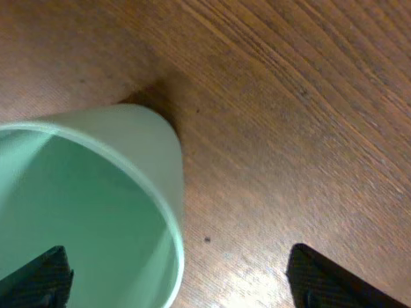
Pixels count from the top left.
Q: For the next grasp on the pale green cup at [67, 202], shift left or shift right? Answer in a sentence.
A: Aligning the TCP with the pale green cup at [67, 202] requires a shift to the left.
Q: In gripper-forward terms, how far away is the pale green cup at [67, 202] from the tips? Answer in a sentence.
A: Along the tool axis, the pale green cup at [67, 202] sits beyond the tool tip by 47 mm.
